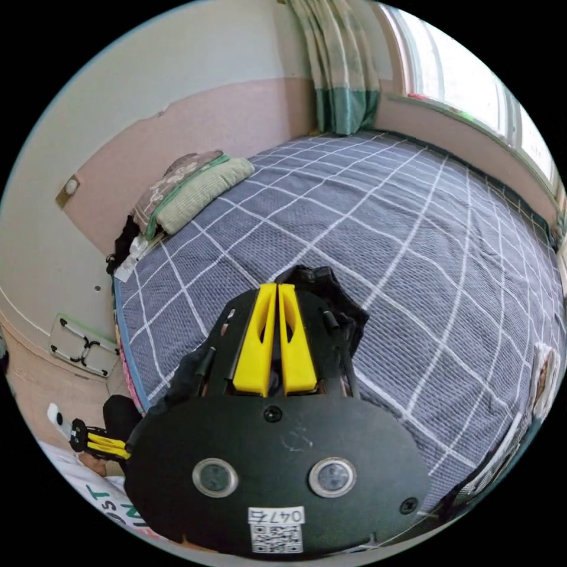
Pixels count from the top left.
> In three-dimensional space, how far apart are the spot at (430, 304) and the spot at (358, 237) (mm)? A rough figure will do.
The 3D distance between the spot at (430, 304) and the spot at (358, 237) comes to 227 millimeters.
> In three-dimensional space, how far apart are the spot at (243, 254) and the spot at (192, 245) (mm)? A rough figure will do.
The 3D distance between the spot at (243, 254) and the spot at (192, 245) comes to 219 millimeters.
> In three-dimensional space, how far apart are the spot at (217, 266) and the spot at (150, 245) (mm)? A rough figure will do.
The 3D distance between the spot at (217, 266) and the spot at (150, 245) comes to 432 millimeters.
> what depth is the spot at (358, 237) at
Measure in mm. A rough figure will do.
The depth of the spot at (358, 237) is 373 millimeters.
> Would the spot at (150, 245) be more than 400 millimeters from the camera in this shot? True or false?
true
